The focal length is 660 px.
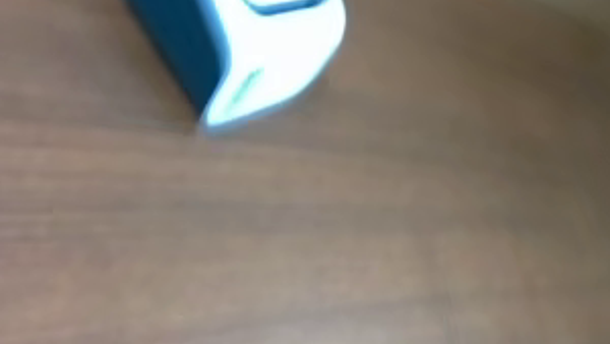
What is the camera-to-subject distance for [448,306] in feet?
1.336

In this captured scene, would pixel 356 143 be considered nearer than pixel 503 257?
Yes

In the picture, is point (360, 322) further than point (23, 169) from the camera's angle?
Yes

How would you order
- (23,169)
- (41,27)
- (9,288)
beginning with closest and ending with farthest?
(9,288) < (23,169) < (41,27)

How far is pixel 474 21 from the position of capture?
619 mm

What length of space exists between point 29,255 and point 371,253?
0.595ft

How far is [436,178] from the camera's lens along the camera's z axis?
46.3 centimetres

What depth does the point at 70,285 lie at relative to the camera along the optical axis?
280 mm

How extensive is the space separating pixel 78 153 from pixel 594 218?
0.469 metres

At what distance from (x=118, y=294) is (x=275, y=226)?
9.2cm

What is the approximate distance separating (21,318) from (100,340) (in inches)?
1.14

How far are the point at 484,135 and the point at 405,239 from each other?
6.48 inches

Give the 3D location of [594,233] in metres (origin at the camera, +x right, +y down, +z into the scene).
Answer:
(0.271, 0.056, 0.580)

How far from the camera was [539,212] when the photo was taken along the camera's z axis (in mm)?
534

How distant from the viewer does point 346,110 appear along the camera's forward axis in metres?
0.437

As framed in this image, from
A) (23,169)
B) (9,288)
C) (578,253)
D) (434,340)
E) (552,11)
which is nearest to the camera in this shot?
(9,288)

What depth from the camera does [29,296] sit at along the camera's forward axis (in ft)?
0.885

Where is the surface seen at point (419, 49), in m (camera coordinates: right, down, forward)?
(0.093, -0.097, 0.530)

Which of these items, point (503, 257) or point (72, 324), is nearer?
point (72, 324)

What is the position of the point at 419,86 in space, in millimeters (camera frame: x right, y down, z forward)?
(89, -65, 504)

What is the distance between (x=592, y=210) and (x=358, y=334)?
1.157ft

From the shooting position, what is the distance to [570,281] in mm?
514

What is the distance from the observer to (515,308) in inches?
17.75
